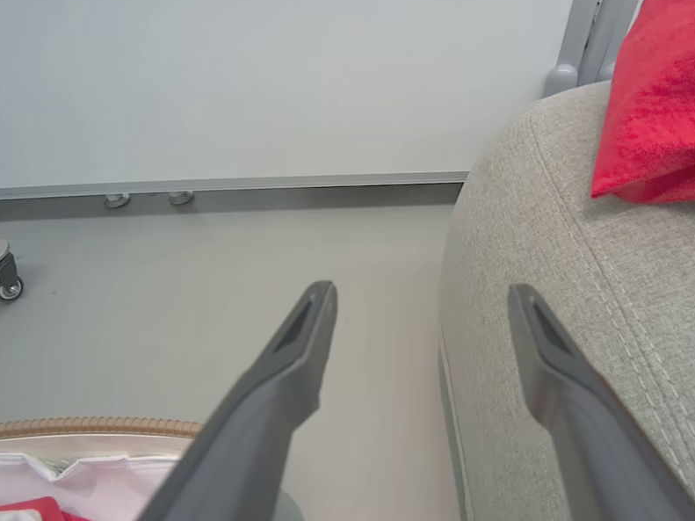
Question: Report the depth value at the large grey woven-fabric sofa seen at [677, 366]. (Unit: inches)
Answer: About 5.5in.

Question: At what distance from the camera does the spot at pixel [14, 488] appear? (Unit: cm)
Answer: About 36.7cm.

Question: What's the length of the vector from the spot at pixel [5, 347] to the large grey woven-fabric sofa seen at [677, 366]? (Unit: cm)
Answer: About 71.2cm.

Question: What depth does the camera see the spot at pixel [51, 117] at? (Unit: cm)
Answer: About 58.8cm.

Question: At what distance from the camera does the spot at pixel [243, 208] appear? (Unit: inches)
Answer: About 28.6in.

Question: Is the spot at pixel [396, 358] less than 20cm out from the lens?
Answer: No.

